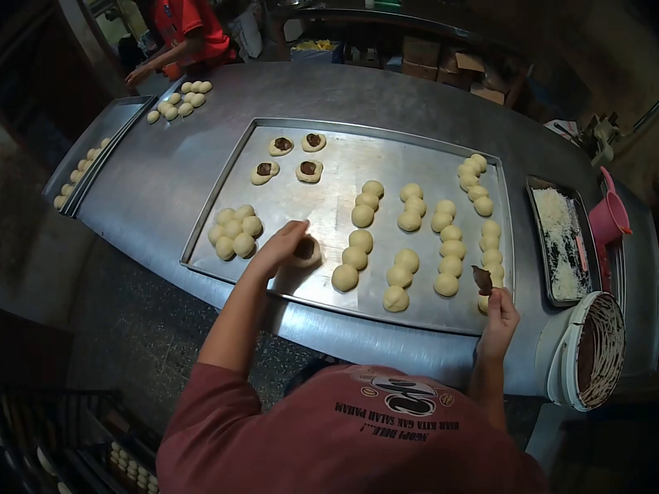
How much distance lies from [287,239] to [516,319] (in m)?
0.366

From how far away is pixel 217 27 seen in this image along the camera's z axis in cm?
75.8

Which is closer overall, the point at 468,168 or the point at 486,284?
the point at 486,284

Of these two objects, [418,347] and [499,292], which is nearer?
[499,292]

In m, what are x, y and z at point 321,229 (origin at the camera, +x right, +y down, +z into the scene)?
(-0.015, -0.035, 0.512)

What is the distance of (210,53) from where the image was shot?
2.750 ft

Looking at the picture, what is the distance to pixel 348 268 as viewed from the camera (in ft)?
1.498

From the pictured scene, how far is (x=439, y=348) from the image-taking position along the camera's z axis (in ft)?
1.348

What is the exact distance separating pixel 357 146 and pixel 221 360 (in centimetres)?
54.3

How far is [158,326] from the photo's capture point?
55.22 inches

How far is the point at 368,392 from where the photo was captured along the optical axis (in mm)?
235

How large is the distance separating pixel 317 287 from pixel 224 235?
0.215 metres

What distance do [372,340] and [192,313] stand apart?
1.398 meters

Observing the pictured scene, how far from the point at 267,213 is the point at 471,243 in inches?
17.24

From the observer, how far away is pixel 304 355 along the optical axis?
4.176 feet

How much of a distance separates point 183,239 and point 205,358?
13.29 inches

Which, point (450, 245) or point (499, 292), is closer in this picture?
point (499, 292)

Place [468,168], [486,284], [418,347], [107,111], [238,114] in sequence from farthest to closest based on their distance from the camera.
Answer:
[107,111]
[238,114]
[468,168]
[418,347]
[486,284]

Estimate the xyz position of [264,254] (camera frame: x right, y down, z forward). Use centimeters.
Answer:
(-10.1, 1.1, 38.5)

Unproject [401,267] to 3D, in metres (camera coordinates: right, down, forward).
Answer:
(0.130, 0.038, 0.447)

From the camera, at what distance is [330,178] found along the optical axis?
1.839 feet

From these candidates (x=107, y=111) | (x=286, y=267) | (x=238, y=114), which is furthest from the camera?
(x=107, y=111)

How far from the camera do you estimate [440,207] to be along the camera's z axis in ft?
1.605
